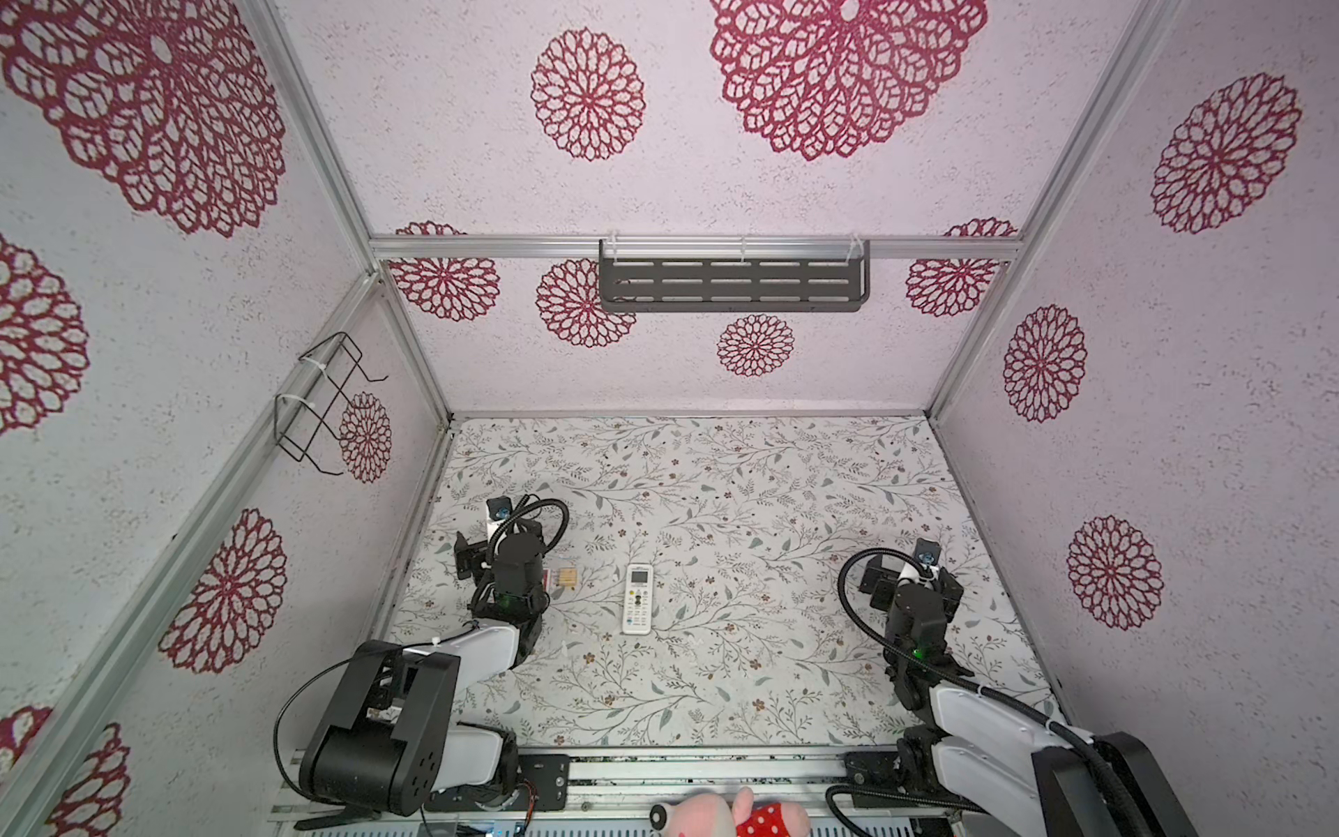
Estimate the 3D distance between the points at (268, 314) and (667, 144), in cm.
64.4
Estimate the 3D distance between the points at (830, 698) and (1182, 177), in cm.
87.1
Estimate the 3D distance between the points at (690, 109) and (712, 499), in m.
0.68
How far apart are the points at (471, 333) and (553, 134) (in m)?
0.44
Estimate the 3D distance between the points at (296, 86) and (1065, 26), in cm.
109.1
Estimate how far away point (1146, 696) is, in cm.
73.8
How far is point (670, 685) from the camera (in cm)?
84.4
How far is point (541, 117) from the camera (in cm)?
80.3
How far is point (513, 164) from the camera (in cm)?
85.6
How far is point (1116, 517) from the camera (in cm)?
79.0
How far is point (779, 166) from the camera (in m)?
0.86
